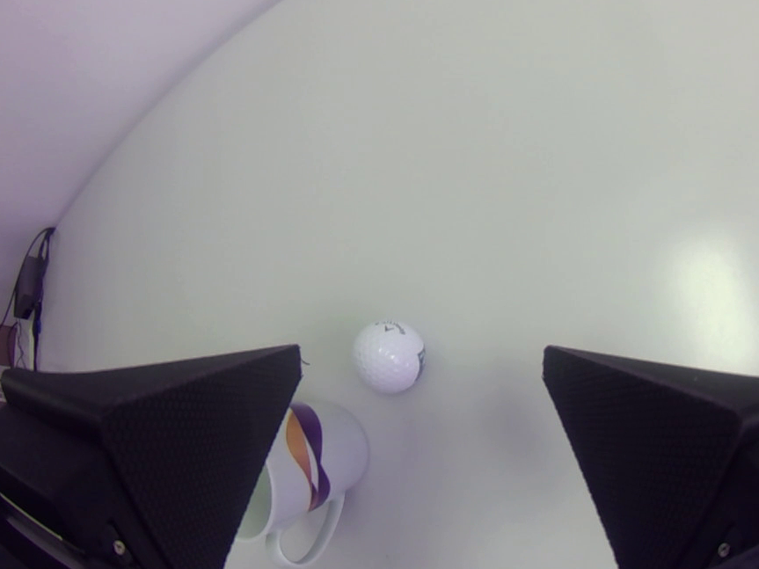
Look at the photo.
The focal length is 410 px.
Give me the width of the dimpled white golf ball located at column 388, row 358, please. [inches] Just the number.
1.6

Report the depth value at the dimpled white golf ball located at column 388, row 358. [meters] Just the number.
0.216

